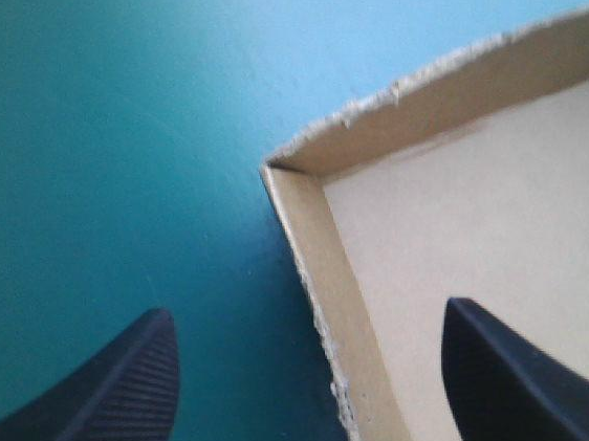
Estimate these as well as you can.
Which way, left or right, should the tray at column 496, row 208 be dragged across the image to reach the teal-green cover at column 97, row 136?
left

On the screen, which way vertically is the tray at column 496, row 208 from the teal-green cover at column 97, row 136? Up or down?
down

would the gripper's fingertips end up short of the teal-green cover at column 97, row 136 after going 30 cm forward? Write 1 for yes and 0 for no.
0

